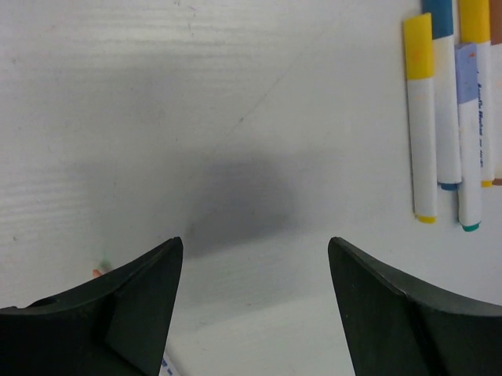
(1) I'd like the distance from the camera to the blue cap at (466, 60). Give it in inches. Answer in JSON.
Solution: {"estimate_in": 6.5}
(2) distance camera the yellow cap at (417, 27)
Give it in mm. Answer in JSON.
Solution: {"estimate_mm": 153}
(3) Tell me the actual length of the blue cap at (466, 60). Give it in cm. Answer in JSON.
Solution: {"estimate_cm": 3.1}
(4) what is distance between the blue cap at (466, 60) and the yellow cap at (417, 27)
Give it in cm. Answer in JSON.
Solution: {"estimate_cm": 3.8}
